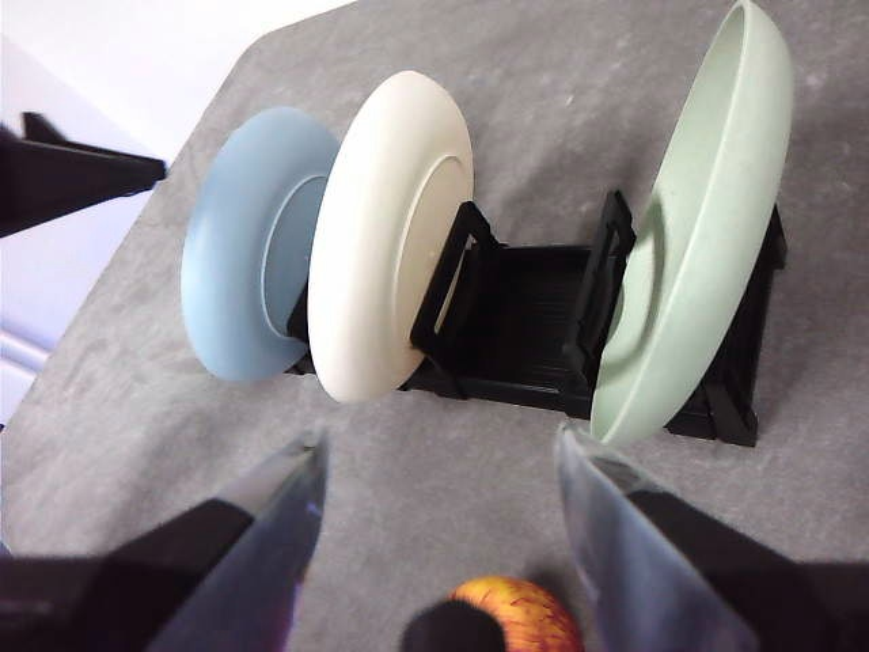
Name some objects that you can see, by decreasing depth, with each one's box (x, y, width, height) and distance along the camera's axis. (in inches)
1. black dish rack: [401, 192, 385, 254]; 16.9 in
2. blue plate: [181, 107, 157, 273]; 14.4 in
3. cream plate: [308, 72, 165, 330]; 11.6 in
4. red yellow apple: [449, 576, 135, 76]; 10.5 in
5. cream plate: [592, 0, 201, 443]; 7.3 in

